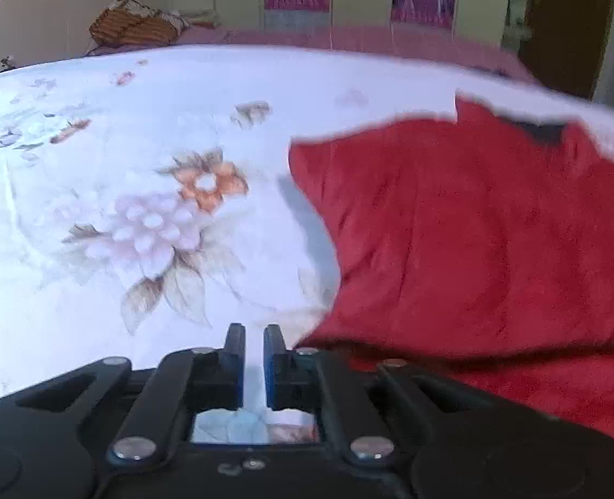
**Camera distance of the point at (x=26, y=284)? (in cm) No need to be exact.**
19 cm

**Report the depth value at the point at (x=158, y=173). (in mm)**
287 mm

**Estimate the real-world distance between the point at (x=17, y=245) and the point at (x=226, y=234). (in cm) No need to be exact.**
14 cm

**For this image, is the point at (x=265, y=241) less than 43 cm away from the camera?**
yes

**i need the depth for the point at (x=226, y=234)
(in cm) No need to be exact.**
24 cm

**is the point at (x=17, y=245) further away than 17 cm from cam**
yes

